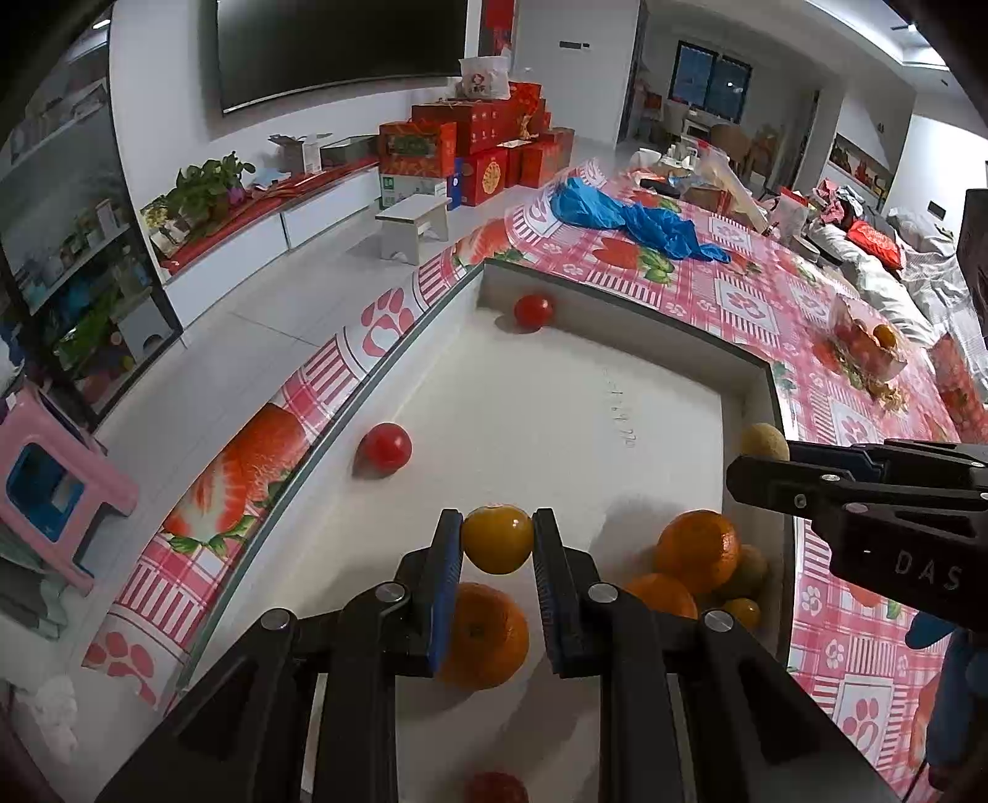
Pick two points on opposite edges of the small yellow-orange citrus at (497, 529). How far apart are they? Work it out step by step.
Actual span ≈ 2.2 cm
Endpoints: (497, 504), (497, 574)
Apparent span = 574 - 504 = 70 px
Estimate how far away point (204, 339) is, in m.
1.026
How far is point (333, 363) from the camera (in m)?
0.185
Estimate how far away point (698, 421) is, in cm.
21.3
